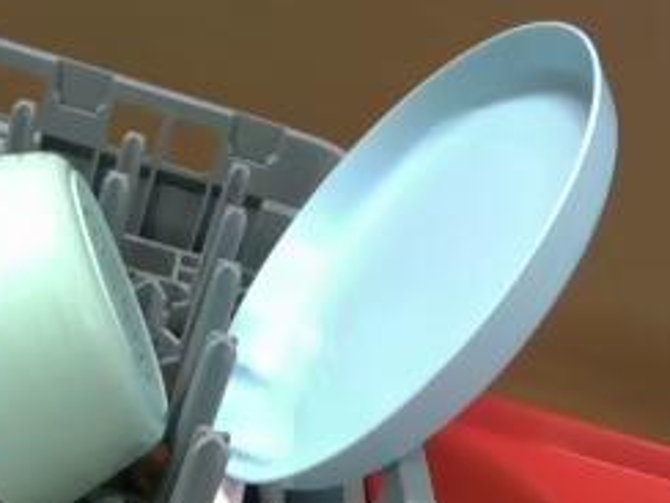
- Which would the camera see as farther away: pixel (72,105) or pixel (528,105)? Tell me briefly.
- Pixel (72,105) is further.
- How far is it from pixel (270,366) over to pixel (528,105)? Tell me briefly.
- About 139 mm, straight-line.
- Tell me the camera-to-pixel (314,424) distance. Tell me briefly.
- I'd say 308 mm.
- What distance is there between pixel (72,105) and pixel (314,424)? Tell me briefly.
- ~244 mm
